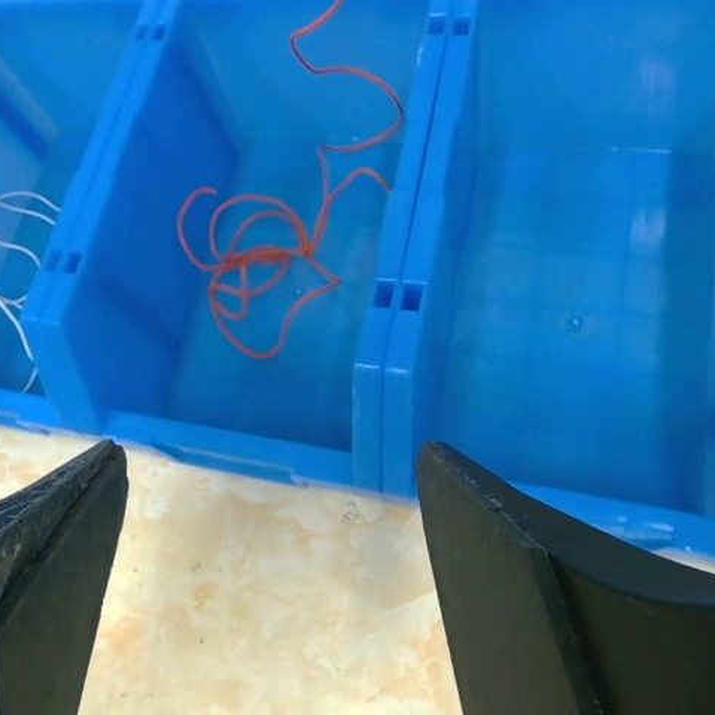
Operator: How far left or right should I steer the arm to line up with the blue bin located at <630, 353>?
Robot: Something like 17.6 centimeters to the right.
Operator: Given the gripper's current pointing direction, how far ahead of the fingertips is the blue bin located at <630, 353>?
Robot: Around 13.2 centimeters forward.
